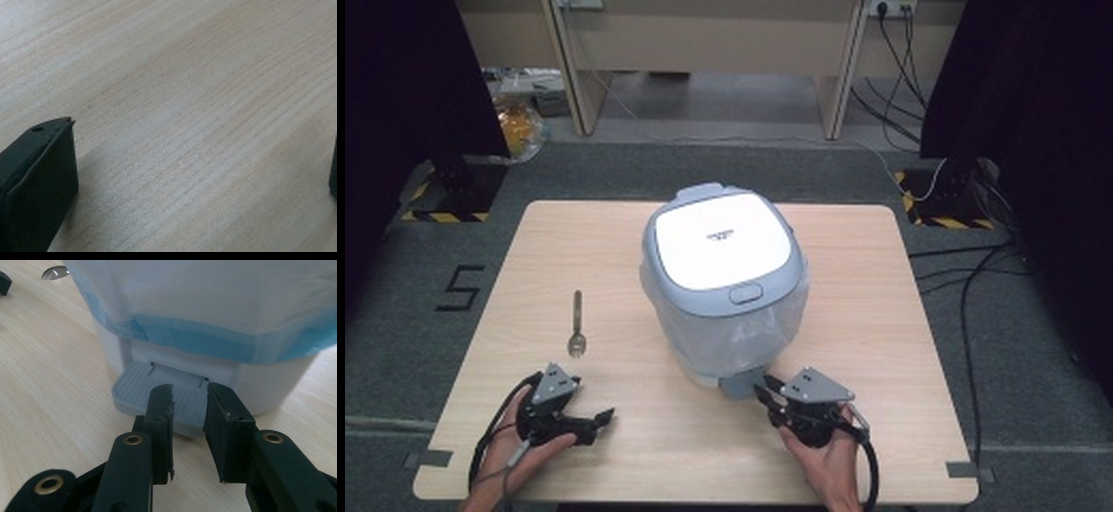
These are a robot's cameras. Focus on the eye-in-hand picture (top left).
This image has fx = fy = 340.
> What's the z-distance of the surface at (115, 245) from the camera?
(A) 176 mm (B) 101 mm
B
> From the camera's point of view, how much farther is the surface at (225, 66) than the surface at (14, 206)?
(A) 144 mm (B) 30 mm (C) 66 mm
C
> In terms of distance to the camera, which is greater: the surface at (225, 22) or the surface at (259, 151)?
(A) the surface at (225, 22) (B) the surface at (259, 151)
A
> Camera-to-surface at (316, 31) range?
(A) 136 mm (B) 65 mm (C) 287 mm
A
> Can you tell how far the surface at (320, 80) is from the camera?
(A) 69 mm (B) 125 mm
B
> Could you tell me how far apart the surface at (14, 206) and the surface at (320, 80) really are?
(A) 28 mm (B) 56 mm (C) 112 mm
C
